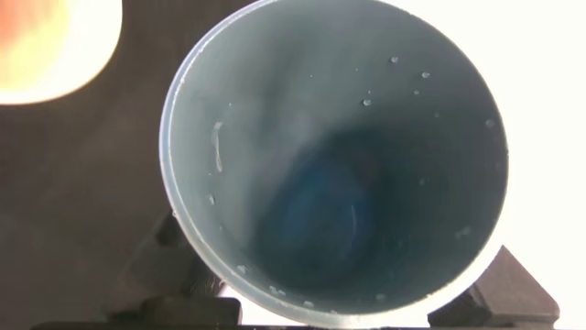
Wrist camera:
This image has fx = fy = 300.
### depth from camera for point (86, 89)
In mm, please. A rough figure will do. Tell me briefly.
About 204 millimetres from the camera.

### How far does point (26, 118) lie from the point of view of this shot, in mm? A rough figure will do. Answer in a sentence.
The depth is 180 millimetres.

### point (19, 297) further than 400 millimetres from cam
No

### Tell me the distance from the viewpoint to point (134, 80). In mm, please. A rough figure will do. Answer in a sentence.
That's 231 millimetres.

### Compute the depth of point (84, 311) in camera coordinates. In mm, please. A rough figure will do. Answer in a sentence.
The camera is 234 millimetres from point (84, 311).

